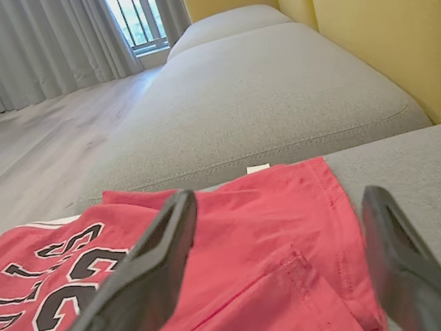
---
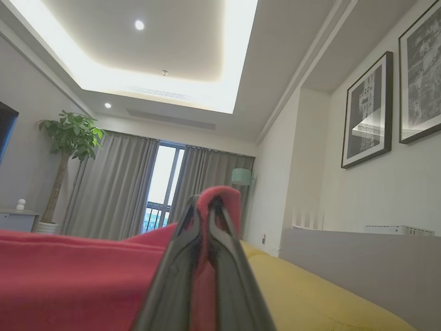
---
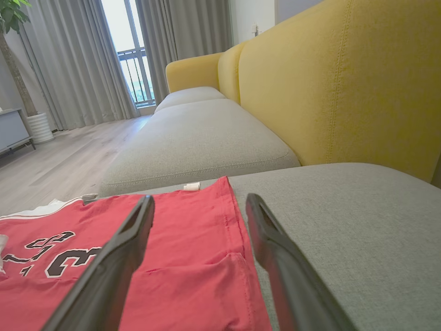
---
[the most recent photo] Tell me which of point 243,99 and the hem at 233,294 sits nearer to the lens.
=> The hem at 233,294
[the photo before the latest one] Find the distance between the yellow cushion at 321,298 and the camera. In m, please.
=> 0.630 metres
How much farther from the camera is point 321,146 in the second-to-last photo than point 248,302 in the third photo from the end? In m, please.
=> 1.767 metres
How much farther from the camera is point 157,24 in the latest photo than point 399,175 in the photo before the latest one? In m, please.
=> 2.019 metres
